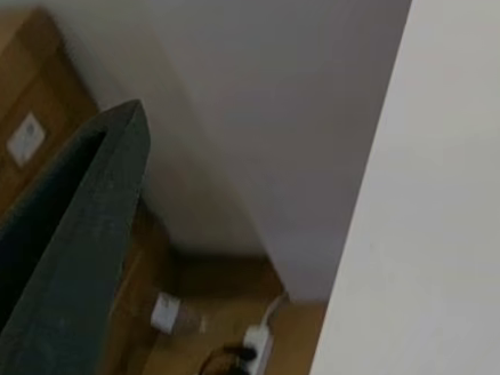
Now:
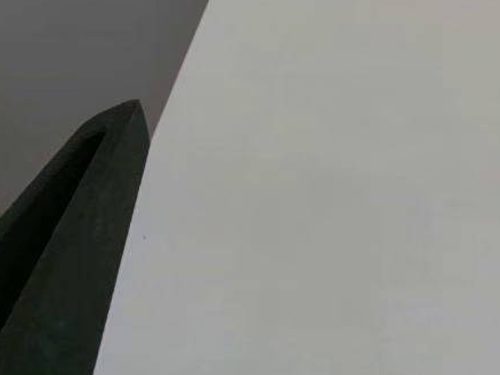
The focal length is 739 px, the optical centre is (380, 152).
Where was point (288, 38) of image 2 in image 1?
[489, 35]
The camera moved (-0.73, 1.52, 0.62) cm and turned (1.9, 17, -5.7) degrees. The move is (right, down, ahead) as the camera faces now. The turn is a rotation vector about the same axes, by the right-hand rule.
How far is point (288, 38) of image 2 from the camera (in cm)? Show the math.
Match in image 1: (489, 35)
Lens distortion: small
Corrected for the turn = (489, 35) rotated by (-1.9, -17, 5.7) degrees = (278, 61)
Disparity in y = 61 - 38 = 23 px
Pixels from centre = 61 - 152 = -91 px
Depth = (focal length * move down - pixels from centre * move ahead) / disparity = (739 * 1.52 - (-91) * 0.62) / 23 = (1123.28 - (-56.42)) / 23 = 1179.7 / 23 = 51.3 cm
